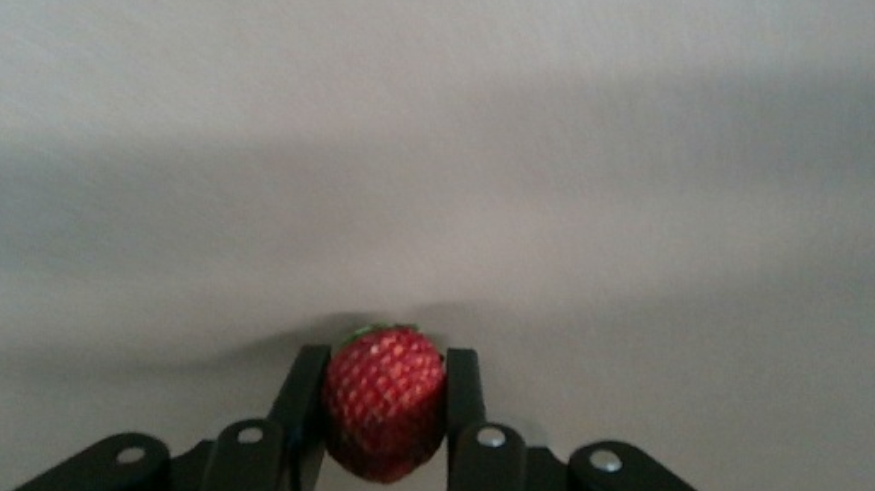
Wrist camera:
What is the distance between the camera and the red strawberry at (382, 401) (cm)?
13
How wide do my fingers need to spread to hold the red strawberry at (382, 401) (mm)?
26
